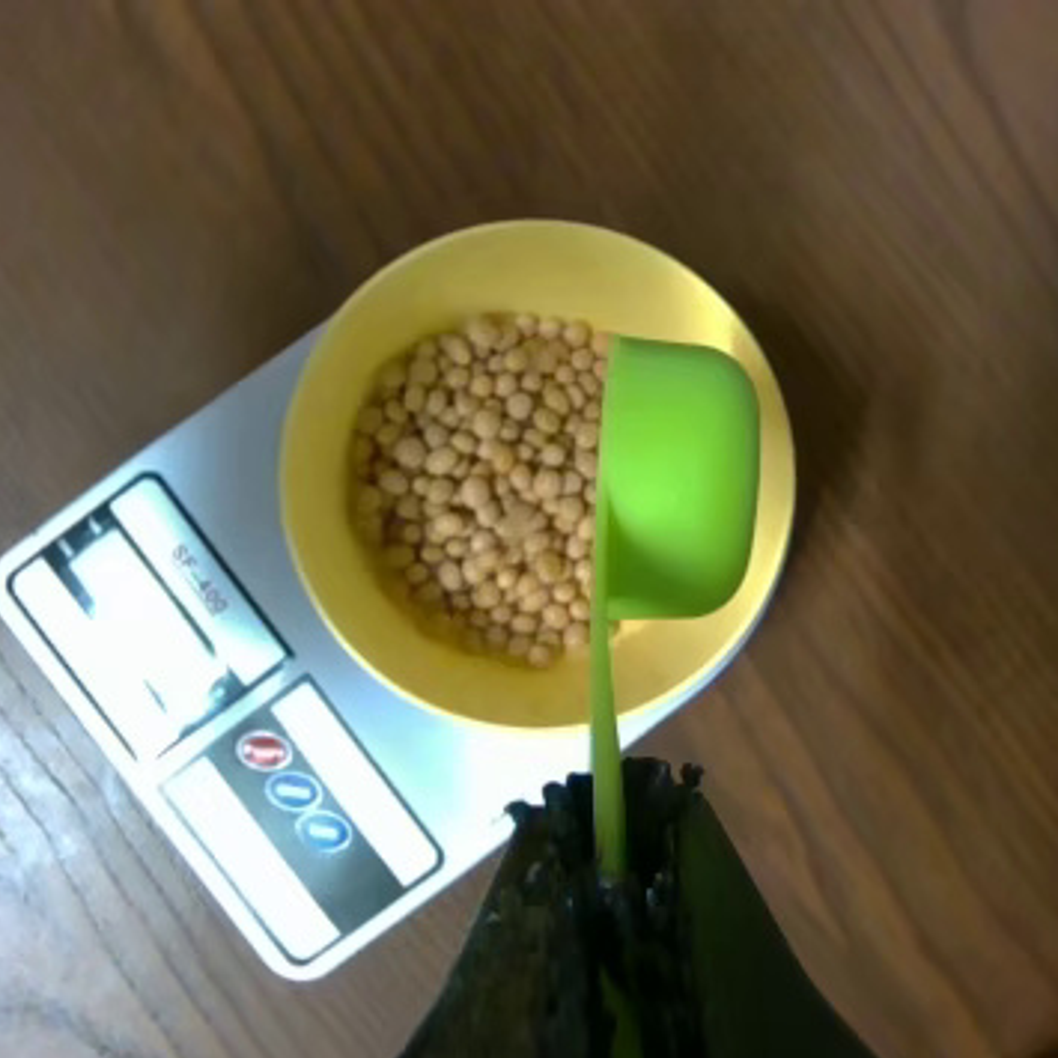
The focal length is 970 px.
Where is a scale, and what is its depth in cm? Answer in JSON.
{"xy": [320, 791], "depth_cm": 27.8}
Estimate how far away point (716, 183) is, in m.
0.32
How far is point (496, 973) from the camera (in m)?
0.07
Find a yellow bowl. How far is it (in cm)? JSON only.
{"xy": [546, 266], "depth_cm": 24.1}
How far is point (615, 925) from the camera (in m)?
0.07
